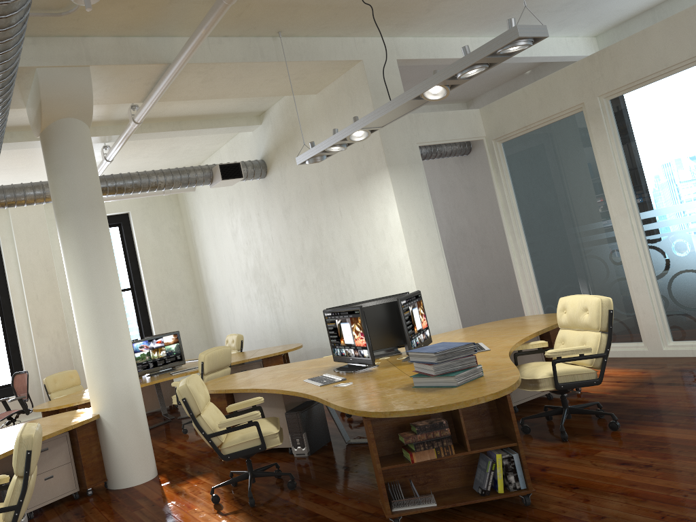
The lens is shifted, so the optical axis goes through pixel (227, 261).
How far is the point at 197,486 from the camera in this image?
5.39m

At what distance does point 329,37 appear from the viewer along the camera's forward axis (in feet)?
23.9

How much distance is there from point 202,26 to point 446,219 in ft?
29.1

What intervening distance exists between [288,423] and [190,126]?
5.26 meters

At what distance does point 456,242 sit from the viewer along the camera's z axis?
12.7m

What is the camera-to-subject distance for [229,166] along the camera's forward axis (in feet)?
31.0

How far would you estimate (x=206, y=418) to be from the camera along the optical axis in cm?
468

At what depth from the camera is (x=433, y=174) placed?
1294cm

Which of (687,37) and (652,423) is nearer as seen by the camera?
(652,423)

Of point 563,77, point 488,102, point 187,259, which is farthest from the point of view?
point 187,259

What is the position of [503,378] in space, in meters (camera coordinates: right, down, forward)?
(1.69, 0.72, 3.68)

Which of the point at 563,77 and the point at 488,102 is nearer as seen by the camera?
the point at 563,77

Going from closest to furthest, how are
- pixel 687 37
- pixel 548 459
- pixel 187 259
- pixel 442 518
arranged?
pixel 442 518
pixel 548 459
pixel 687 37
pixel 187 259

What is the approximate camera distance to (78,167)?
6.08 metres

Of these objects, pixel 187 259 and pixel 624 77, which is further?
pixel 187 259

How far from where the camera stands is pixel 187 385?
469cm

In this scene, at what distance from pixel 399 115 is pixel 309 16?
1.91 meters

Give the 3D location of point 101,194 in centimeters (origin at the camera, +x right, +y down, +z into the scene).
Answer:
(-131, -69, 627)

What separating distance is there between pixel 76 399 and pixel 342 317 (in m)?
3.96

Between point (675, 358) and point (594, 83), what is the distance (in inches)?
122

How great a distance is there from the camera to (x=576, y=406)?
191 inches

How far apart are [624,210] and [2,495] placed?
699 cm

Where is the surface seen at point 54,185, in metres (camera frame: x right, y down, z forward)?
(-1.75, -0.77, 6.10)
